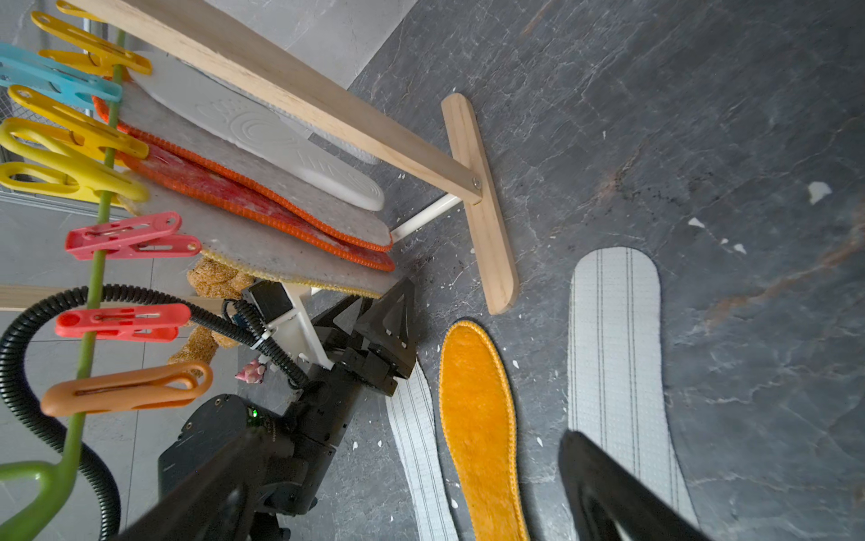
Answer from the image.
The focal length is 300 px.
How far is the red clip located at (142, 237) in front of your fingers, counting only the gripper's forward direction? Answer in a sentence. The red clip located at (142, 237) is 8.9 cm ahead.
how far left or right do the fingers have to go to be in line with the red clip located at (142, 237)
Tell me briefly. 14.8 cm to the left, more or less.
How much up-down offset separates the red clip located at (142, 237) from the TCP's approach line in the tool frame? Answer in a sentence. That's 3.0 cm up, gripper frame.
